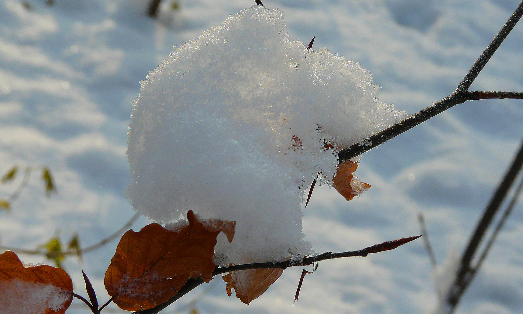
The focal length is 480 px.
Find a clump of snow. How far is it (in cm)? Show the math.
Location: (246, 131)
Edges: (135, 209), (354, 62)
Span in pixels = sqrt((354 - 135)^2 + (209 - 62)^2) = 264 px
Real span ≈ 12.2 cm
Distance from the camera = focal length * real span / span in pixels = 480 * 12.2 / 264 = 22.2 cm
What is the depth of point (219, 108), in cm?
21.8
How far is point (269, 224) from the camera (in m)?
0.21
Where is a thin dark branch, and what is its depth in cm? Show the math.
Location: (317, 257)
Edges: (212, 273), (419, 235)
Span in pixels = sqrt((419 - 212)^2 + (273 - 235)^2) = 210 px
Real span ≈ 8.3 cm
Distance from the camera = focal length * real span / span in pixels = 480 * 8.3 / 210 = 19.0 cm
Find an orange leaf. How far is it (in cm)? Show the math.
Location: (163, 261)
Edges: (107, 291), (235, 222)
Span in pixels = sqrt((235 - 107)^2 + (291 - 222)^2) = 145 px
Real span ≈ 6.2 cm
Distance from the camera = focal length * real span / span in pixels = 480 * 6.2 / 145 = 20.5 cm
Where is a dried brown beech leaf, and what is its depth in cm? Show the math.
Location: (253, 283)
Edges: (227, 290), (282, 272)
Span in pixels = sqrt((282 - 227)^2 + (290 - 272)^2) = 58 px
Real span ≈ 2.7 cm
Distance from the camera = focal length * real span / span in pixels = 480 * 2.7 / 58 = 22.3 cm
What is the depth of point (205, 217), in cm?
20.5
